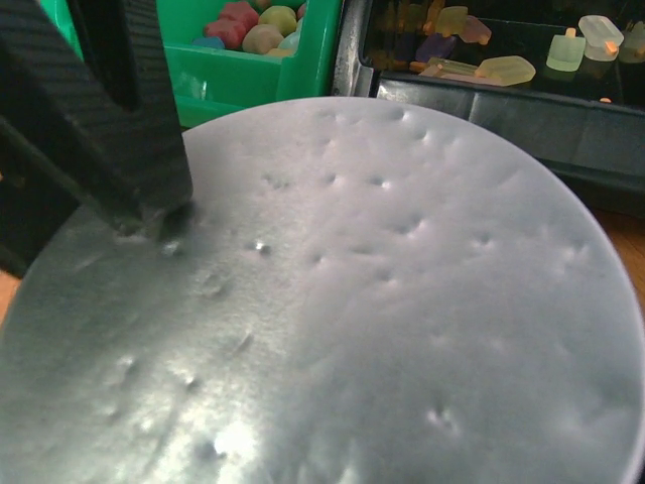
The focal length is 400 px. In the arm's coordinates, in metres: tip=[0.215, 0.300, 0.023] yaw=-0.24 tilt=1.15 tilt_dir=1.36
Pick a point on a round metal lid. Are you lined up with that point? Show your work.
Round metal lid: at (381, 299)
Going straight down, the gripper lands at: (327, 381)
Gap right in the image ≈ 0.009 m
Gap up in the image ≈ -0.009 m, ignoring height (the point only appears above the landing spot because of the viewpoint)
Image right, in the arm's axes = (cos(yaw), sin(yaw)) = (cos(-0.24), sin(-0.24)) = (0.971, -0.238)
Image up, in the arm's axes = (-sin(yaw), cos(yaw)) = (0.238, 0.971)
Move = gap right × image right + gap up × image up = 0.009 × (0.971, -0.238) + (-0.009) × (0.238, 0.971) = (0.007, -0.011) m
Goal = tip + move = (0.215, 0.300) + (0.007, -0.011) = (0.222, 0.289) m
Length of the move = √(0.007² + (-0.011)²) = 0.013 m
Lined up (within 0.02 m)? 0.013 < 0.02, so yes
